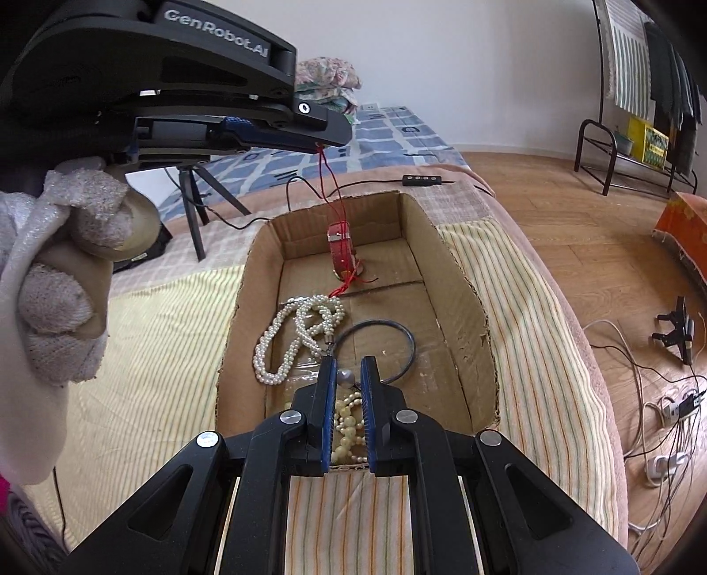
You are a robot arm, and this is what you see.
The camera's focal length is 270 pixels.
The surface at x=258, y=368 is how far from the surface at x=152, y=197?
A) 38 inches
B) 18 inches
A) 38 inches
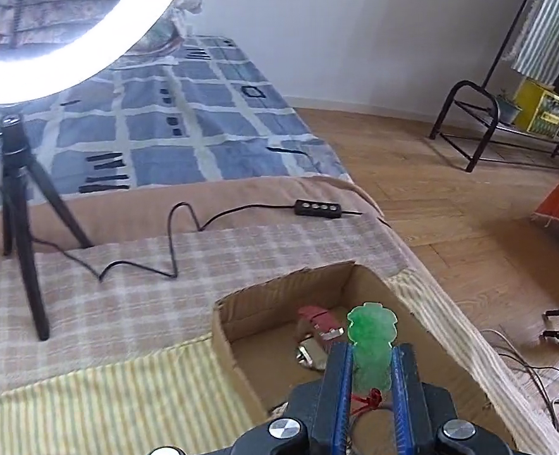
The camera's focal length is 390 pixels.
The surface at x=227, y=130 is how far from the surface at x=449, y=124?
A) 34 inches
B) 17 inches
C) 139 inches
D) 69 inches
D) 69 inches
